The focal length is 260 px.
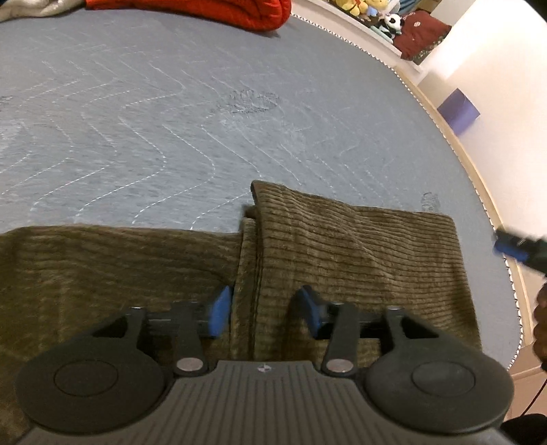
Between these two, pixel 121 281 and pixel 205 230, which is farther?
pixel 205 230

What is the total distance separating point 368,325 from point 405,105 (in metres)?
1.01

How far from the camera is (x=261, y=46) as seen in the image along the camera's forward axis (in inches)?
20.26

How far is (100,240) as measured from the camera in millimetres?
143

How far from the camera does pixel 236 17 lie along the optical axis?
513mm

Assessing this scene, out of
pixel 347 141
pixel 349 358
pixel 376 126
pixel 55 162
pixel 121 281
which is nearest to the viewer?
pixel 349 358

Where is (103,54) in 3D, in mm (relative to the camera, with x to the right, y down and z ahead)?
(-276, -294, 289)

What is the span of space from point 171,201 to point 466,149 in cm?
157.4

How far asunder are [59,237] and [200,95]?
10.72 inches

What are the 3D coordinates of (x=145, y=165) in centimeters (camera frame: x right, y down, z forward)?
(-12.0, -6.2, 22.8)

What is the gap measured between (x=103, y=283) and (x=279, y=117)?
327 millimetres

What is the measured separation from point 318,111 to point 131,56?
0.35 metres

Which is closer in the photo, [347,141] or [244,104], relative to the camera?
[244,104]

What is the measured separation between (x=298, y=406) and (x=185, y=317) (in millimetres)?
57

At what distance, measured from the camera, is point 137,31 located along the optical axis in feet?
1.20

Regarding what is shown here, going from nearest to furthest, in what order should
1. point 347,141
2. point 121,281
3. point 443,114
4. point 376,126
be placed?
point 121,281, point 347,141, point 376,126, point 443,114

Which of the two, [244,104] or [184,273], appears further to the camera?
[244,104]

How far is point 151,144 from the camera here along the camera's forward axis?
24.4 cm

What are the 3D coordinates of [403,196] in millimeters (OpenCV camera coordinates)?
(246, -57, 406)

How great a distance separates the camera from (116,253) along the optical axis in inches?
5.78

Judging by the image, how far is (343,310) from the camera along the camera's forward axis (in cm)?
9.4

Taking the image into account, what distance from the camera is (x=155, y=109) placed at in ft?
0.89

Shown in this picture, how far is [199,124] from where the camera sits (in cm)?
28.7
